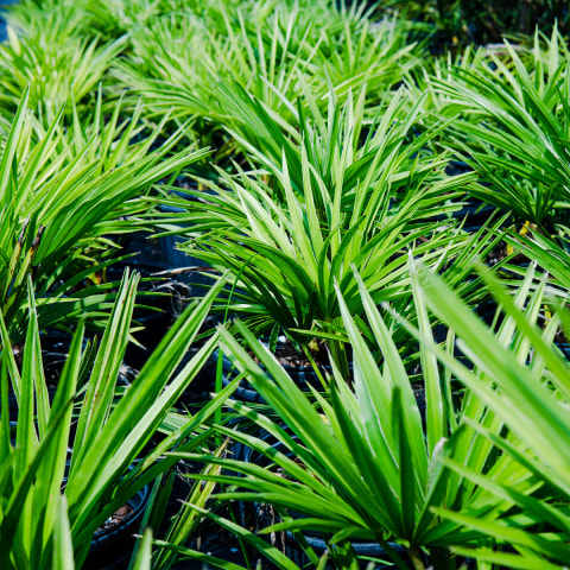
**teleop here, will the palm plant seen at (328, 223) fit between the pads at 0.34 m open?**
No.

